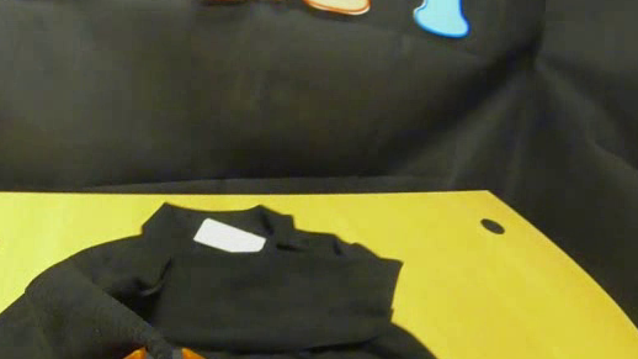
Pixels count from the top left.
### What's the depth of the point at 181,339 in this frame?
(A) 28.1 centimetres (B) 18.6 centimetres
(A)

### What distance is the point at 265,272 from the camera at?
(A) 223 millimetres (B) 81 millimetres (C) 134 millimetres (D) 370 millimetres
(D)

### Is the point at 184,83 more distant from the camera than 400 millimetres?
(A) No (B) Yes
(B)

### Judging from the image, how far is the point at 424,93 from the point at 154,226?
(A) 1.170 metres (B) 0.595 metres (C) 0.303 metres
(B)

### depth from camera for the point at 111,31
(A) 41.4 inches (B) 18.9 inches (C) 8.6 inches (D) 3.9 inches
(B)

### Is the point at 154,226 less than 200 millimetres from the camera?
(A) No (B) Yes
(A)

